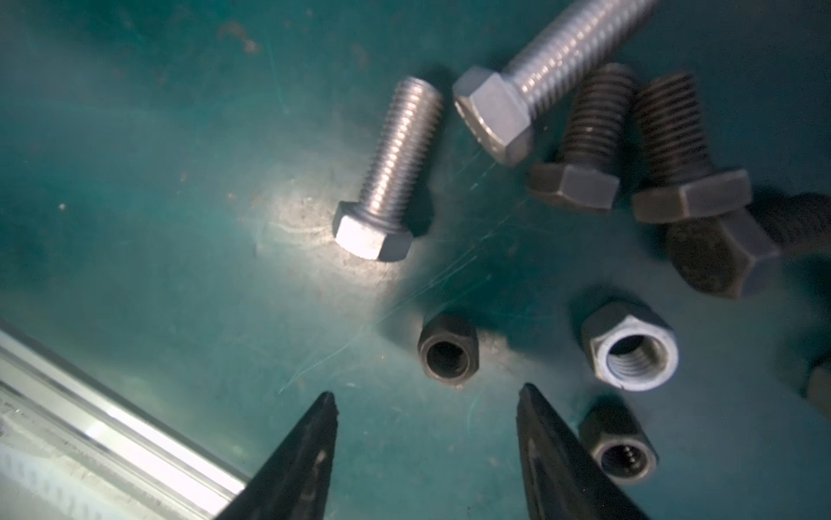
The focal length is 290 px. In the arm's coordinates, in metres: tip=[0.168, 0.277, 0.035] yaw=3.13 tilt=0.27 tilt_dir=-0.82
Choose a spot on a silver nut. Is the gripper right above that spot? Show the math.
Silver nut: at (632, 347)
Where the gripper would land: (427, 365)
Offset right in the picture ≈ 0.071 m
Offset up in the picture ≈ 0.019 m
Picture right, in the arm's axes = (cos(yaw), sin(yaw)) = (cos(3.13), sin(3.13)) = (-1.000, 0.012)
Picture up, in the arm's axes = (-sin(yaw), cos(yaw)) = (-0.012, -1.000)
Move = offset right × picture right + offset up × picture up = 0.071 × (-1.000, 0.012) + 0.019 × (-0.012, -1.000) = (-0.071, -0.018) m
Goal = tip + move = (0.168, 0.277) + (-0.071, -0.018) = (0.097, 0.259) m
Distance to move = √((-0.071)² + (-0.018)²) = 0.073 m
Lined up (within 0.02 m)? 0.073 ≥ 0.02, so no
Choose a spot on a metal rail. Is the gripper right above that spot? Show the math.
Metal rail: at (89, 432)
Where the gripper would land: (427, 365)
Offset right in the picture ≈ -0.210 m
Offset up in the picture ≈ -0.075 m
Picture right, in the arm's axes = (cos(yaw), sin(yaw)) = (cos(3.13), sin(3.13)) = (-1.000, 0.012)
Picture up, in the arm's axes = (-sin(yaw), cos(yaw)) = (-0.012, -1.000)
Move = offset right × picture right + offset up × picture up = -0.210 × (-1.000, 0.012) + (-0.075) × (-0.012, -1.000) = (0.211, 0.072) m
Goal = tip + move = (0.168, 0.277) + (0.211, 0.072) = (0.379, 0.349) m
Distance to move = √(0.211² + 0.072²) = 0.223 m
Lined up (within 0.02 m)? 0.223 ≥ 0.02, so no
